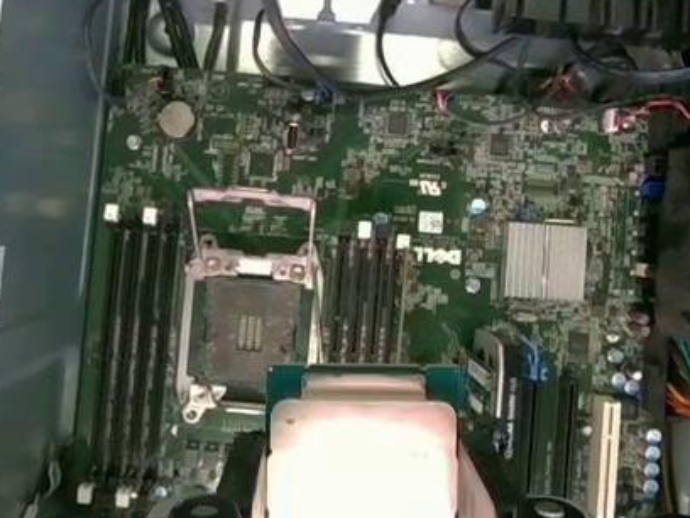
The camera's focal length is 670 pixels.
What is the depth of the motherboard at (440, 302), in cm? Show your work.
Actual span ~ 30.2 cm
Edge pixels: (89, 289), (632, 310)
Span in the image = sqrt((632 - 89)**2 + (310 - 289)**2) = 543 px
Distance = focal length * actual span / span in the image = 670 * 30.2 / 543 = 37.3 cm
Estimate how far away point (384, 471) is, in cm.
15.1
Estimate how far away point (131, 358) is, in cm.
36.5
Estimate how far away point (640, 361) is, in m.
0.369
